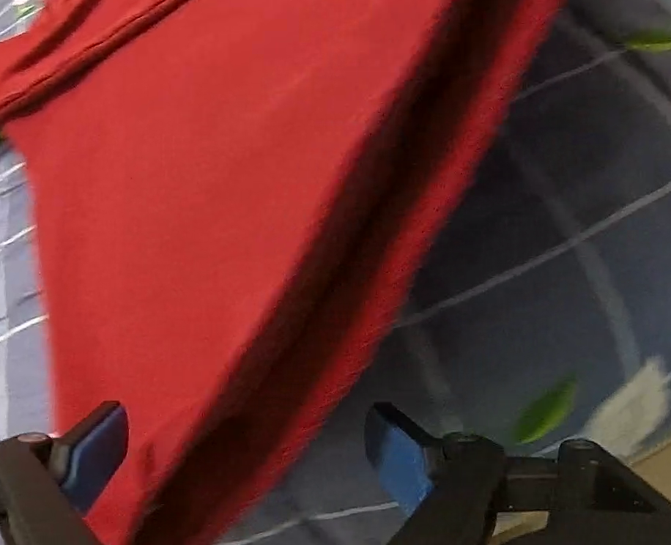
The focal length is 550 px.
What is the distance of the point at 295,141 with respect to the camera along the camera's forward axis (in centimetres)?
22.9

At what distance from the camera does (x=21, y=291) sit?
0.885ft

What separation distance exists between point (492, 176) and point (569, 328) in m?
0.065

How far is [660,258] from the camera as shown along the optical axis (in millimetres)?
178

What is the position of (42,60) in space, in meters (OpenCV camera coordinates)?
(-0.220, -0.168, 0.353)

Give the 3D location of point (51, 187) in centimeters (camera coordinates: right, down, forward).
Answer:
(-16.2, -5.1, 28.1)

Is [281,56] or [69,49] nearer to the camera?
[281,56]

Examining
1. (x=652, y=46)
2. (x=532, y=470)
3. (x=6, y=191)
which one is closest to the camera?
(x=532, y=470)

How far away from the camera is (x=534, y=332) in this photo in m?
0.184

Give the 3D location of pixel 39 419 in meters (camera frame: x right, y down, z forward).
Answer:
(-0.140, 0.072, 0.227)

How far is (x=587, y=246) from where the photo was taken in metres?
0.186

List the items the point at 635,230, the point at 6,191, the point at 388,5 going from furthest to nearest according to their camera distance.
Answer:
1. the point at 6,191
2. the point at 388,5
3. the point at 635,230

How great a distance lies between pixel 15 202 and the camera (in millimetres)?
309

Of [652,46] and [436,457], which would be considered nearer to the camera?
[436,457]

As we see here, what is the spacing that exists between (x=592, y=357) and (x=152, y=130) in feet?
0.763

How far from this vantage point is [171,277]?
8.67 inches

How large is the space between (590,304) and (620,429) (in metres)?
0.054

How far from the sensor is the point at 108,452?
11.6 centimetres

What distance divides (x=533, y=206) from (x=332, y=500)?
0.444ft

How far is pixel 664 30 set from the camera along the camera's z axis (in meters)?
0.210

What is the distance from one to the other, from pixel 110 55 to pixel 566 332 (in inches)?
12.78

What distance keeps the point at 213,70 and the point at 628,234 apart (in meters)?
0.217

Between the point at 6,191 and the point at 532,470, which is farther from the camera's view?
the point at 6,191
